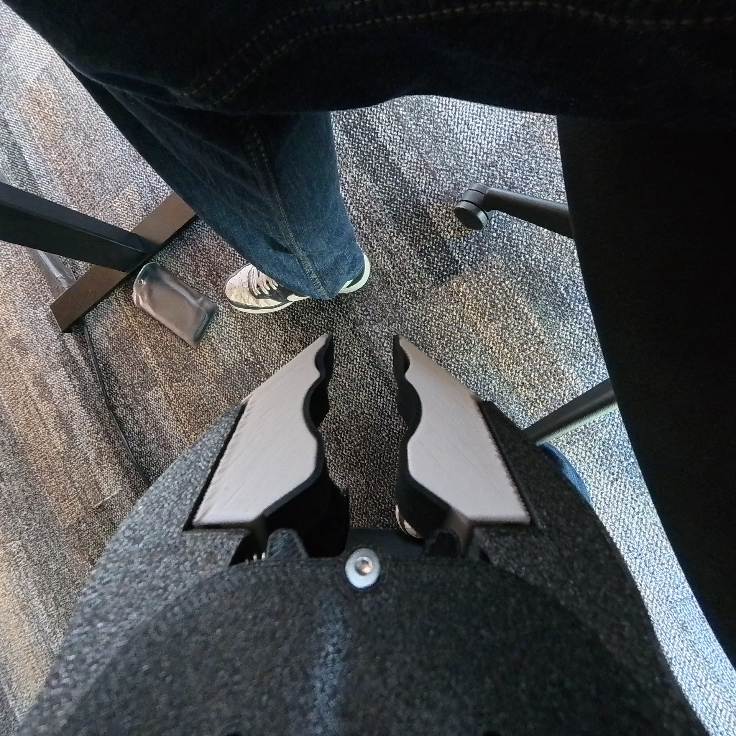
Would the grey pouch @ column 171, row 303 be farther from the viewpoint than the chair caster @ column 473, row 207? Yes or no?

yes

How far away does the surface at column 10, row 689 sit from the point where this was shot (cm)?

90.6

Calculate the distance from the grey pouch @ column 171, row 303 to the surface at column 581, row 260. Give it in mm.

772

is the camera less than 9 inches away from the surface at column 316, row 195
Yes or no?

no

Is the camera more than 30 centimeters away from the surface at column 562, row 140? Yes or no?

no

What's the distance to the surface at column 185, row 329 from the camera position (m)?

0.694

